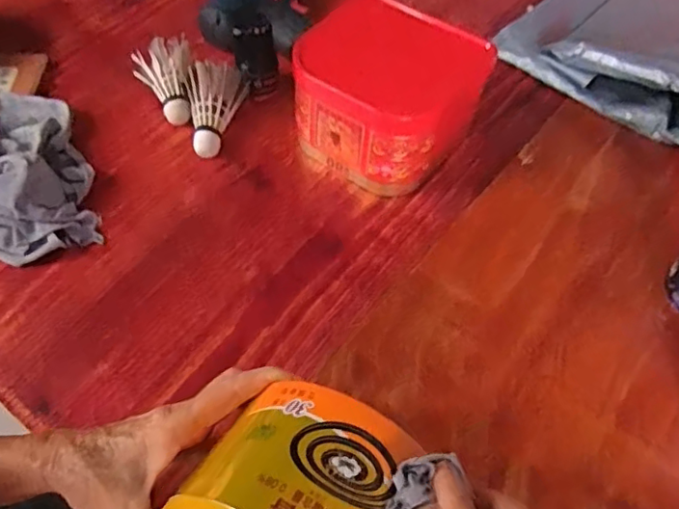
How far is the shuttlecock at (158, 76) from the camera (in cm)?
59.9
